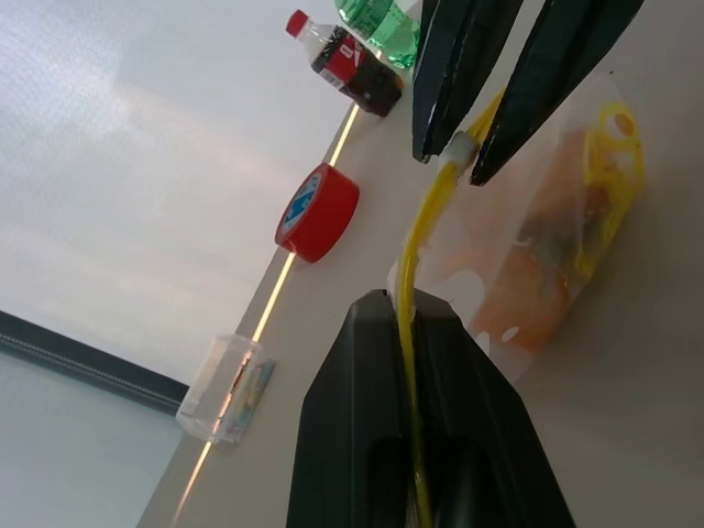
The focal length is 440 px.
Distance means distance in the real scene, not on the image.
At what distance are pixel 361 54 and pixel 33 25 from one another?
1.800 ft

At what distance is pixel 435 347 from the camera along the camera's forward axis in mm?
68

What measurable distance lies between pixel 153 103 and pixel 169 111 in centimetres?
2.8

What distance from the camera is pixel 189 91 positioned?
76.9 centimetres

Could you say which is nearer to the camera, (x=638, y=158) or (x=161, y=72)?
(x=638, y=158)

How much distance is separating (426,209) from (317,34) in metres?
0.47

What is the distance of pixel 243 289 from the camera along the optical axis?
0.82 metres

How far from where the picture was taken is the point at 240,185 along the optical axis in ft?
2.66

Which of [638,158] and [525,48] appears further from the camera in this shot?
[638,158]

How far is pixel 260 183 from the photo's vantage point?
826 millimetres

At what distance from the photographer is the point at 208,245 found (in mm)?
789

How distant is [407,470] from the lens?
6.0 cm

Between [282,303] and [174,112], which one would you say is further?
[174,112]

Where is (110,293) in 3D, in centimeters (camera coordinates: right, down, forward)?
(-40.6, 4.6, 72.6)

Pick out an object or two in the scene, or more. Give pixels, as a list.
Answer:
- clear plastic bag [540, 253]
- orange snacks [549, 224]

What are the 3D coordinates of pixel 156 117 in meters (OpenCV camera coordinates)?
(-0.338, -0.258, 0.748)

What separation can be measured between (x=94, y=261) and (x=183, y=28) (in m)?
0.43

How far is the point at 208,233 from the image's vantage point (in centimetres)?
78.8
